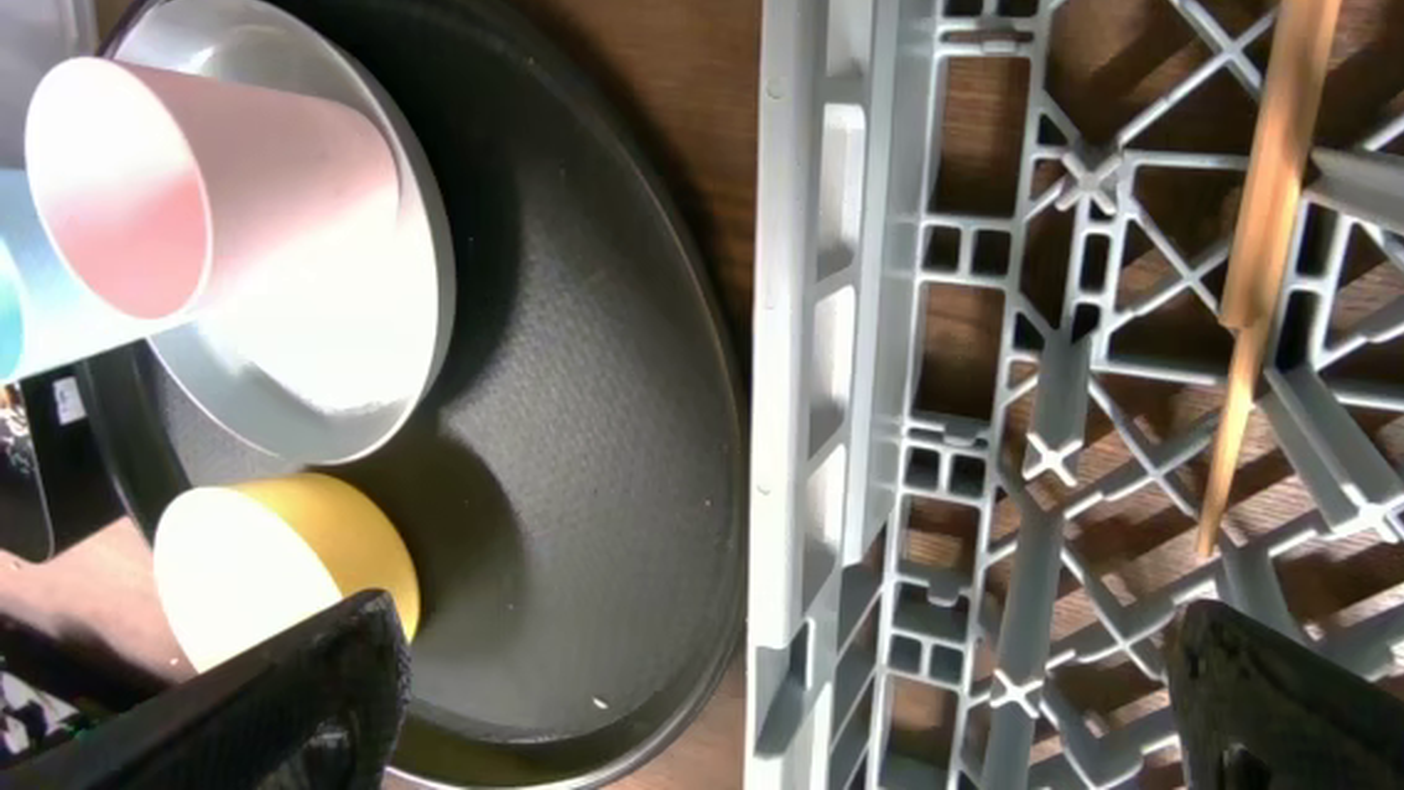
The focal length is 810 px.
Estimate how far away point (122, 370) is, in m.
0.40
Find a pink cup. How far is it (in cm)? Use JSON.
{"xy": [211, 184], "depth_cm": 22.7}
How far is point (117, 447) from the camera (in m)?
0.40
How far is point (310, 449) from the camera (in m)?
0.35
